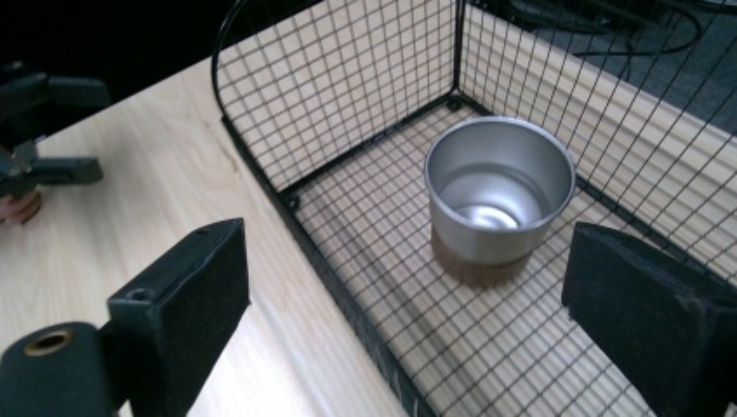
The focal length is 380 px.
the surface at (x=280, y=322) camera range - 27 cm
further back: the cup or the surface at (x=353, y=103) - The surface at (x=353, y=103)
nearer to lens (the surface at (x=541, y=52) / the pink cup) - Pink cup not visible
